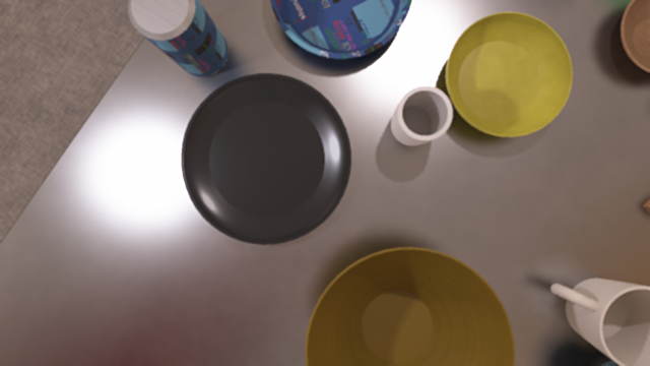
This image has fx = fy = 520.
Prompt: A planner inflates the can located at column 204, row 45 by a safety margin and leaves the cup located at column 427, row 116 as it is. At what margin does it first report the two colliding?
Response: 176 millimeters

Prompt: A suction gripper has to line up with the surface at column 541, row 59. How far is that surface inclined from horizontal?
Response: 47°

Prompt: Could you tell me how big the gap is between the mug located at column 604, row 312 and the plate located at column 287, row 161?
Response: 214 millimeters

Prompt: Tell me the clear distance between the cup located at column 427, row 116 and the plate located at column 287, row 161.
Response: 44 millimeters

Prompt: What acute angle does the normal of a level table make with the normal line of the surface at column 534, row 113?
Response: 48°

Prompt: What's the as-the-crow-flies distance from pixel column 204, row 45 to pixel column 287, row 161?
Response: 140 millimeters

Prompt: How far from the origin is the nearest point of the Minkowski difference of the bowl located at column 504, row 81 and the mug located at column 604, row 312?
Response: 142 millimeters

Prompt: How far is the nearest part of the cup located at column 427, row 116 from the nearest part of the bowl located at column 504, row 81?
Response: 12 millimeters

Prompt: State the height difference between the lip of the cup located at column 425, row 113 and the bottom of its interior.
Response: 68 millimeters

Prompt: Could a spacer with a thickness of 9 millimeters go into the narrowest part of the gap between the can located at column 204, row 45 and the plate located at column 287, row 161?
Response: yes

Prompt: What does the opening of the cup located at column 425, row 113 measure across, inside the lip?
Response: 40 millimeters

